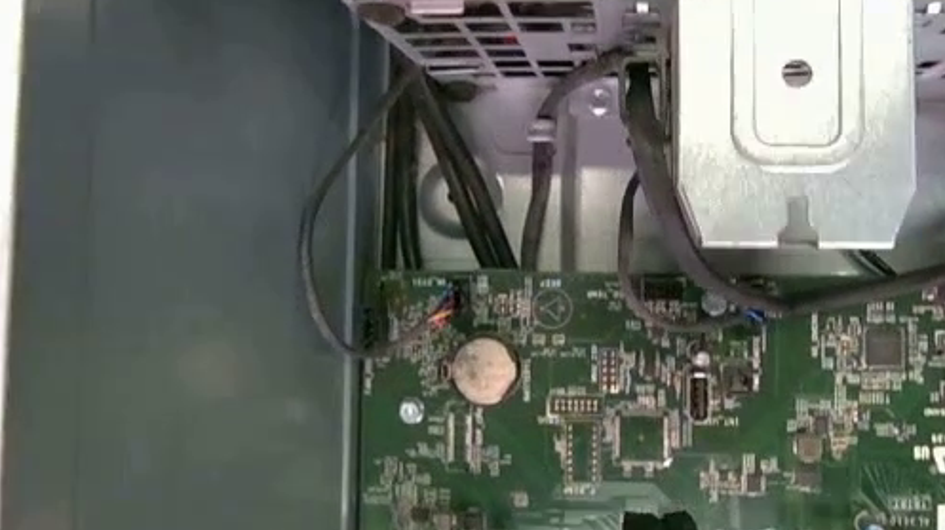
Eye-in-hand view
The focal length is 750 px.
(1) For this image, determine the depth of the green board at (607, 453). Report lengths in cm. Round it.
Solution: ~23 centimeters
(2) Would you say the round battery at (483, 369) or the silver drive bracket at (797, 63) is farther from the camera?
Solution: the round battery
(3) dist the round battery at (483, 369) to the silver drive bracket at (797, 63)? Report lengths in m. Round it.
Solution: ~0.13 meters
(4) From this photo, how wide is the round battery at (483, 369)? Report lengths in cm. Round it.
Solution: ~2 centimeters
